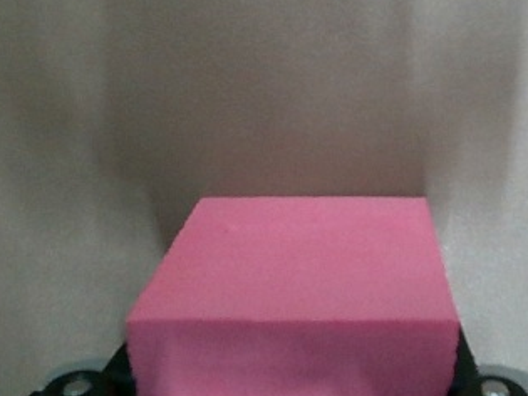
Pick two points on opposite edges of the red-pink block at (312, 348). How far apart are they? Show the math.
Physical size ≈ 5.8 cm
Endpoints: (129, 348), (455, 348)
Apparent size = 455 − 129 = 326 px
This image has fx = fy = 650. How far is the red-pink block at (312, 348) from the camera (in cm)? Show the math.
Distance = focal length × physical size ÷ apparent size = 650 × 5.8 ÷ 326 = 11.6 cm
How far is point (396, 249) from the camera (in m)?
0.143
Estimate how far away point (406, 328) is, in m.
0.115
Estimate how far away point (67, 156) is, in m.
0.168
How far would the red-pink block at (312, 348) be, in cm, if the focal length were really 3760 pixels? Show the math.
Distance = focal length × physical size ÷ apparent size = 3760 × 5.8 ÷ 326 = 66.9 cm
